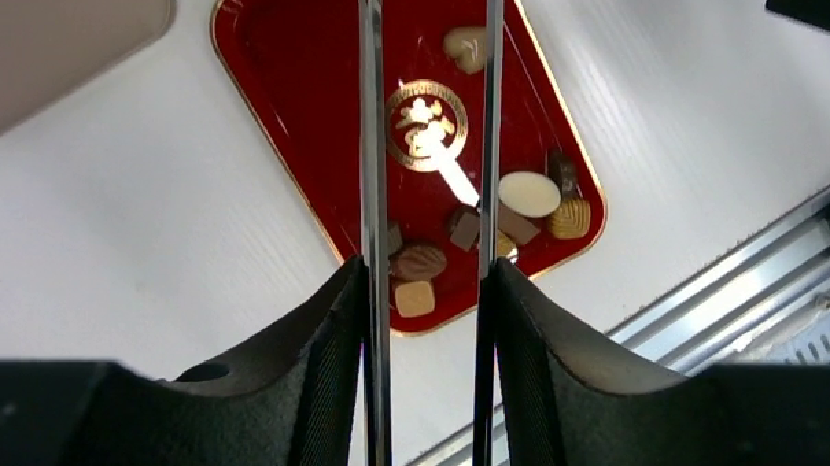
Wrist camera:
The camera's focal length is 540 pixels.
Which half, bottom or top, does the red tray at (284, 25) occupy after the frame is given a three-quarter turn anticlockwise?
top

In a Cartesian frame with y pointing up over the image, would subtracting the y of the tan heart at (464, 41) from the y of the gold emblem at (425, 114) give a positive or negative number?
negative

